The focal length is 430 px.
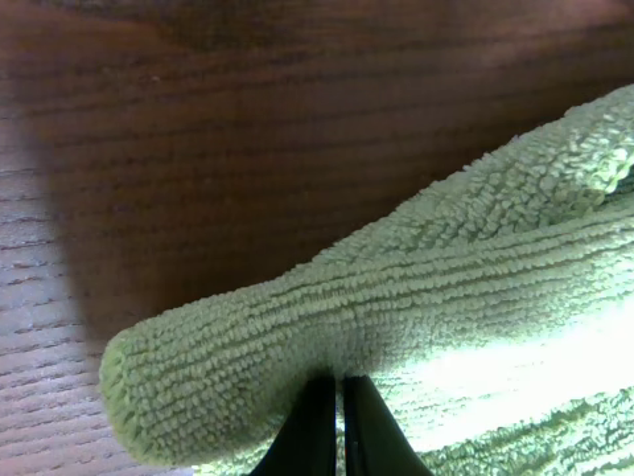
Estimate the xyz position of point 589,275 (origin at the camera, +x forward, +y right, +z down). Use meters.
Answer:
(0.073, 0.048, 0.007)

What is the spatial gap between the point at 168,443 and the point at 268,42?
6.7 centimetres

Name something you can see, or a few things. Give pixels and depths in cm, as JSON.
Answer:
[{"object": "green cloth", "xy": [461, 291], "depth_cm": 7.2}]

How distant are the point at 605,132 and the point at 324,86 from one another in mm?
51

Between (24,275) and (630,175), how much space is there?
11.5 centimetres

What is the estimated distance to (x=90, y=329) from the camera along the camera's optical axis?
0.082 meters

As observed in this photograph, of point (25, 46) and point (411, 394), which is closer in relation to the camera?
point (25, 46)

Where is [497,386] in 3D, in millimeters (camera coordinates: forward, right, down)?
(91, 39, 32)

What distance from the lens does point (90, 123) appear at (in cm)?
6.9

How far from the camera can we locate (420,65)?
7.6cm

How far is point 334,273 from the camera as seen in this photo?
72mm

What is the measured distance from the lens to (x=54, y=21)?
2.47 inches

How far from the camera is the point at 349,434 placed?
0.064m

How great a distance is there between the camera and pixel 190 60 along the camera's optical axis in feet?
0.224

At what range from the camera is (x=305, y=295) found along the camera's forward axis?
7.1cm

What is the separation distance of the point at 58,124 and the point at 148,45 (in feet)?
0.061

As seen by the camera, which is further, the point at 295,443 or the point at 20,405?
the point at 20,405
